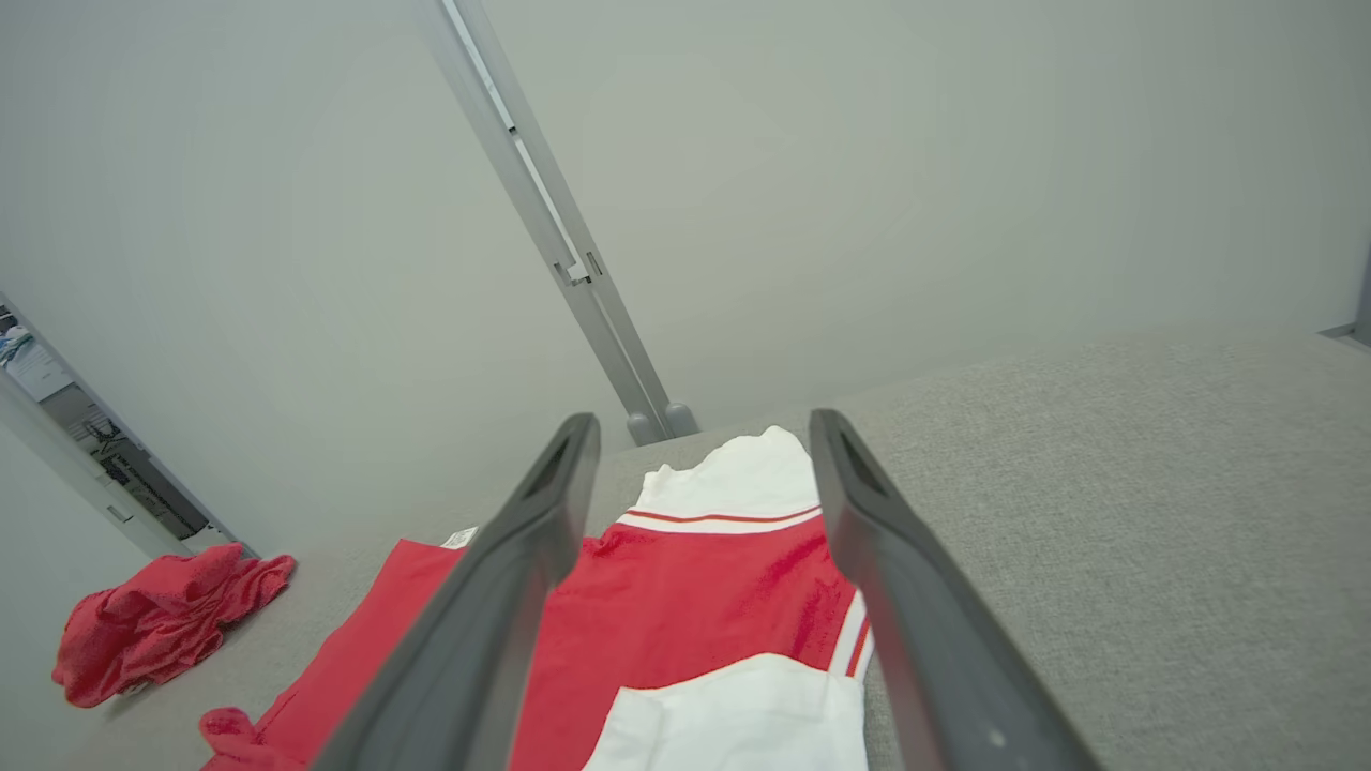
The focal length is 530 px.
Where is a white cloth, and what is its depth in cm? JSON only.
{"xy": [764, 715], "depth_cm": 21.8}
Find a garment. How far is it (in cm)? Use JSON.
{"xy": [145, 628], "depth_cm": 45.4}
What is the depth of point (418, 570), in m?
0.423
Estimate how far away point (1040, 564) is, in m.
0.248
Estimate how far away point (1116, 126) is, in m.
0.575
